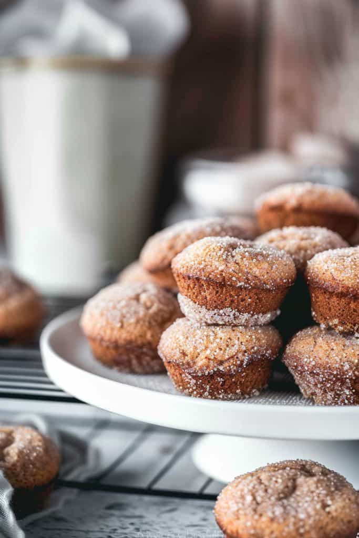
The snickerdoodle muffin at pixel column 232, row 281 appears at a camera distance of 618 mm.
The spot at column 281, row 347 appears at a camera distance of 653 mm.
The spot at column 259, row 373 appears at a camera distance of 643 mm.
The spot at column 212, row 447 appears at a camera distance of 722 mm.
